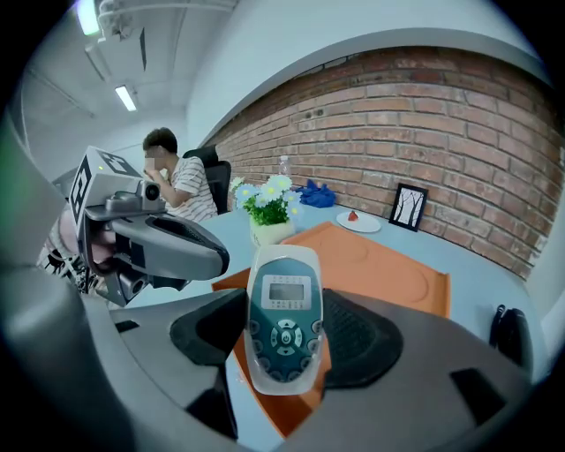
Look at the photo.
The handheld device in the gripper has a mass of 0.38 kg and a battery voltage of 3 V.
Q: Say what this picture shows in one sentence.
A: A gripper holds a teal and white handheld device with buttons and a small screen over a light blue table, with a brick wall behind.
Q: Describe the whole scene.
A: A fisheye view shows a gripper with dark pads holding a remote-like device above a light blue table with a shallow orange tray. Flowers in a pale pot, a plate, a blue object and a black picture frame sit near a brick wall. On the left are another robotic device and a person in a striped shirt beside a black chair.
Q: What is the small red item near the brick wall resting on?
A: A white plate
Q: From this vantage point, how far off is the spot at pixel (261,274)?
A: The camera depth at the spot at pixel (261,274) is 9.5 centimetres.
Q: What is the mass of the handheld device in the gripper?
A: 0.38 kg
